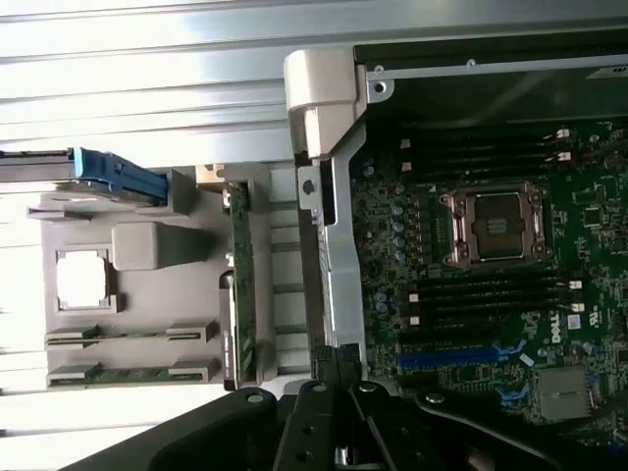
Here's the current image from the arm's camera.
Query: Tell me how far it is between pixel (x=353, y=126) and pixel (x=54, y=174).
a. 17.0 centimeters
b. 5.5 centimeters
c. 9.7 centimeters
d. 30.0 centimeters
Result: a
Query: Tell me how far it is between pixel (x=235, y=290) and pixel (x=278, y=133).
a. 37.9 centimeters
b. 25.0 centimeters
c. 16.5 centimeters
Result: c
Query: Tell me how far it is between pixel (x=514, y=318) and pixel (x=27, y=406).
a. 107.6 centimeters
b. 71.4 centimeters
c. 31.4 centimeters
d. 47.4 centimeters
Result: d
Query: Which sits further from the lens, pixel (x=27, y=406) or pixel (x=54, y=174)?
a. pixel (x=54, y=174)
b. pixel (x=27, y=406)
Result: b
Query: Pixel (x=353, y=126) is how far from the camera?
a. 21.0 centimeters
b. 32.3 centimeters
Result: a
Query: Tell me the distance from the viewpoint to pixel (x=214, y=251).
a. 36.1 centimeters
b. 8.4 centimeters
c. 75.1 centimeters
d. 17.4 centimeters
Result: a
